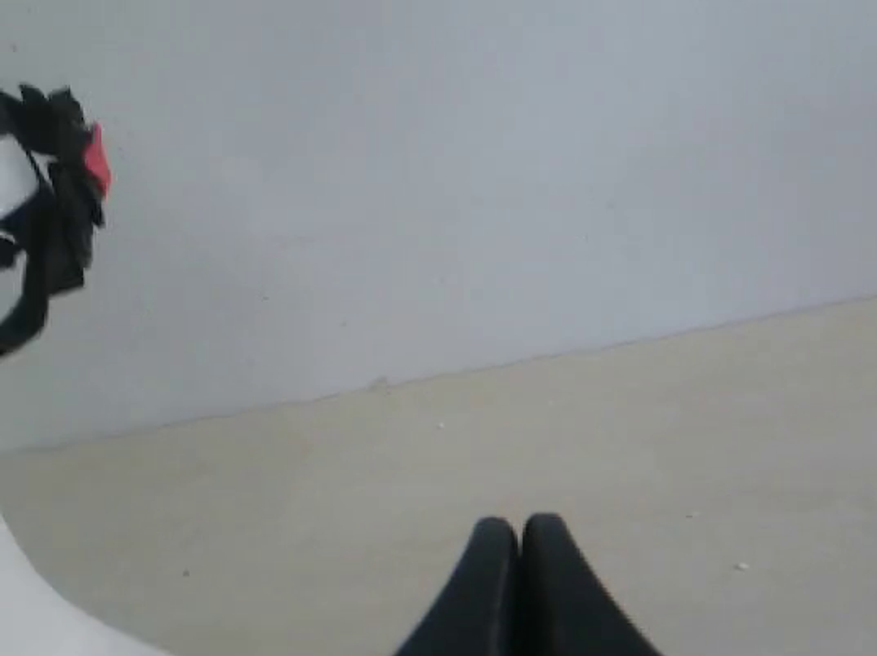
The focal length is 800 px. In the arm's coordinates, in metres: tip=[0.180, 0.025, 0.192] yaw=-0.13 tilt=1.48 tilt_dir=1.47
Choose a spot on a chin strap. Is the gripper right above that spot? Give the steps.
Chin strap: at (53, 224)
Going straight down, the gripper lands: below the image
Offset right in the image ≈ -0.151 m
Offset up in the image ≈ 0.173 m
Image right, in the arm's axes = (cos(yaw), sin(yaw)) = (cos(-0.13), sin(-0.13)) = (0.992, -0.130)
Image up, in the arm's axes = (-sin(yaw), cos(yaw)) = (0.130, 0.992)
Move = offset right × image right + offset up × image up = -0.151 × (0.992, -0.130) + 0.173 × (0.130, 0.992) = (-0.127, 0.191) m
Target = tip + move = (0.180, 0.025) + (-0.127, 0.191) = (0.053, 0.216) m
Distance to move = √((-0.127)² + 0.191²) = 0.229 m
Lined up (within 0.02 m)? 0.229 ≥ 0.02, so no
